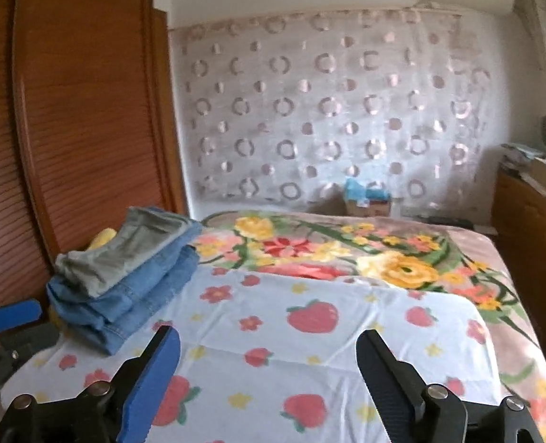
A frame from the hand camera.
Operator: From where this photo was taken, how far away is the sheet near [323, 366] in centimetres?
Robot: 33.0 centimetres.
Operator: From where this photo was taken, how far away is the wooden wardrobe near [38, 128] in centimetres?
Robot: 67.4 centimetres.
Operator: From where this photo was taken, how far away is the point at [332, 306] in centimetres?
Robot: 44.1 centimetres.
